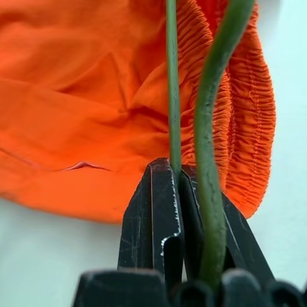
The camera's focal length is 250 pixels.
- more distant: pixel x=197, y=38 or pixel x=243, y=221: pixel x=197, y=38
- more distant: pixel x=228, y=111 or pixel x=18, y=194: pixel x=18, y=194
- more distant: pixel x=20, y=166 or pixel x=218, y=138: pixel x=20, y=166
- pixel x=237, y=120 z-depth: 11.7 centimetres
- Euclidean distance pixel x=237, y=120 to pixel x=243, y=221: 6.5 centimetres
